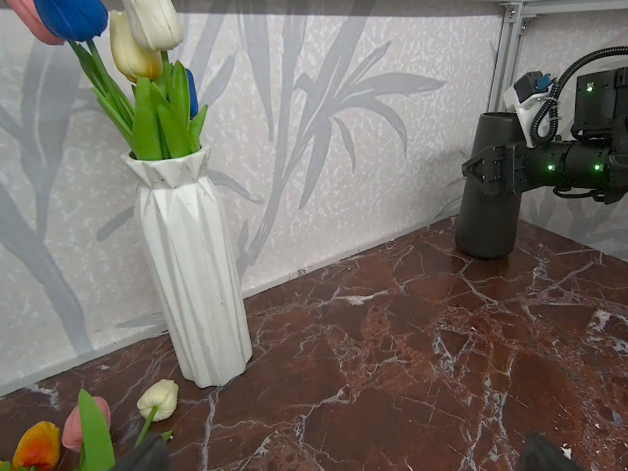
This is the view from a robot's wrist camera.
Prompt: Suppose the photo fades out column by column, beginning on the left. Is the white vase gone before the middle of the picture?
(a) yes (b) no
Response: a

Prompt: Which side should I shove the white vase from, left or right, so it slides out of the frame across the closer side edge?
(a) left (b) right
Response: b

